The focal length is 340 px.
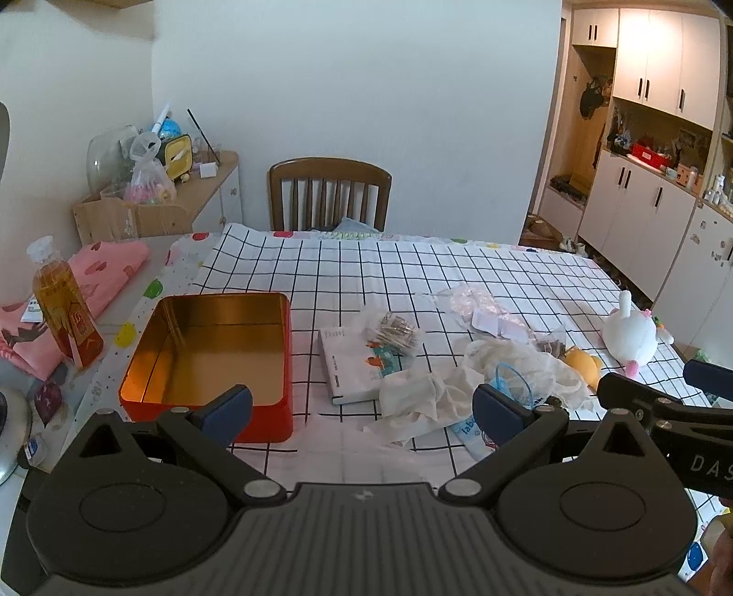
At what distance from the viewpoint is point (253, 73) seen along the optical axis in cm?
98.9

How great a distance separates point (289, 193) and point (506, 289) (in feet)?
3.11

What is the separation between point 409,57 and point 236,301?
1.13m

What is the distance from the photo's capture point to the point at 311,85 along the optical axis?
1.05 m

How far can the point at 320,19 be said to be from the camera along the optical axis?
898mm

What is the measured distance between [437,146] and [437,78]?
0.937 ft

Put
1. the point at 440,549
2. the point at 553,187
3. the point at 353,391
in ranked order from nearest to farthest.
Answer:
the point at 440,549
the point at 353,391
the point at 553,187

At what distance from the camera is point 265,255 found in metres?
0.63

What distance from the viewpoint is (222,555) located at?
0.04 meters

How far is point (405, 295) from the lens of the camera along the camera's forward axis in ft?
1.84

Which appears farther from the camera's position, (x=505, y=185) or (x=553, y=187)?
(x=553, y=187)

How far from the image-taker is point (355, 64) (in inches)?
40.22

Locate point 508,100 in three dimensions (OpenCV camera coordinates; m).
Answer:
(0.598, -0.842, 1.138)

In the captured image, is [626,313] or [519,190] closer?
[626,313]

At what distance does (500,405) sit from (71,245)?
3.136 feet

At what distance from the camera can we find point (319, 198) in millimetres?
1266

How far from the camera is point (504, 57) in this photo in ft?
3.34

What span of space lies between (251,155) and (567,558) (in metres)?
1.38

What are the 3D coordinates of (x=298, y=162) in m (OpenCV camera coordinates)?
(-0.231, -0.515, 1.154)

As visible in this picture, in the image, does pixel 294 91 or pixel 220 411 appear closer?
pixel 220 411

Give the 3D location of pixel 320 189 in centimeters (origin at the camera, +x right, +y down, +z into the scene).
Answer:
(-16.1, -44.1, 125.0)

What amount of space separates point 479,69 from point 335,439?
1.37 meters

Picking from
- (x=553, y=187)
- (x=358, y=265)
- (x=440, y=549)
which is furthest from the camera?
(x=553, y=187)
